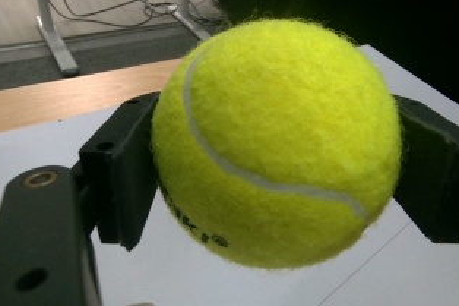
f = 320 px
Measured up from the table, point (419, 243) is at 0mm.
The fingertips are 194mm off the table.
